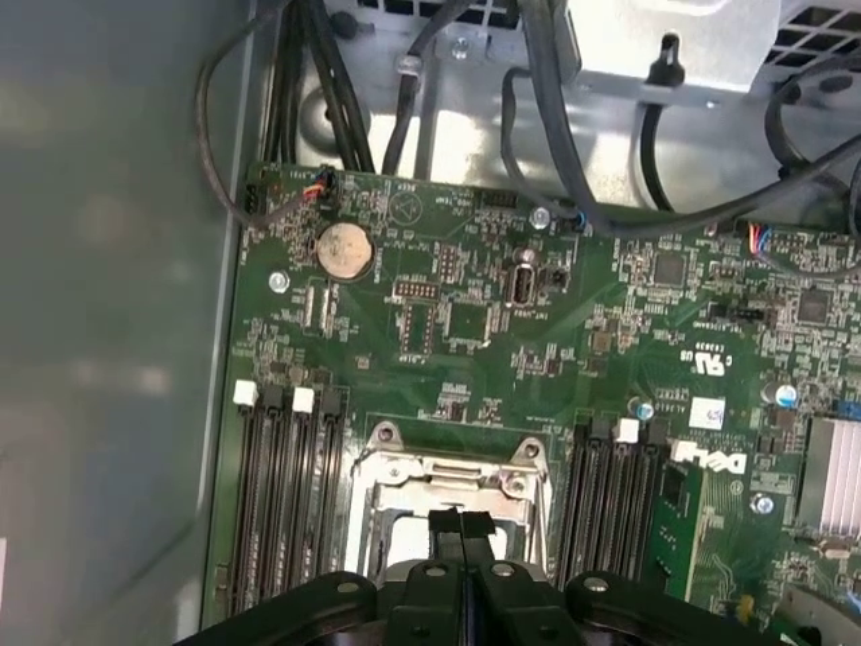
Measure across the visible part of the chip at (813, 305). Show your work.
True size ≈ 1.3 cm
Opposite edges: (813, 290), (813, 323)
Size in pixels = 323 - 290 = 33 px
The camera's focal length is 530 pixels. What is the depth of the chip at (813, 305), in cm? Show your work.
Depth = focal length · true size / size in pixels = 530 · 1.3 / 33 = 20.9 cm
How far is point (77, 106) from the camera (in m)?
0.106
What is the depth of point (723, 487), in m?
0.208
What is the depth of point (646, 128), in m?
0.207
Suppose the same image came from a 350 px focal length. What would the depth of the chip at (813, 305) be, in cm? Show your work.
Depth = focal length · true size / size in pixels = 350 · 1.3 / 33 = 13.8 cm
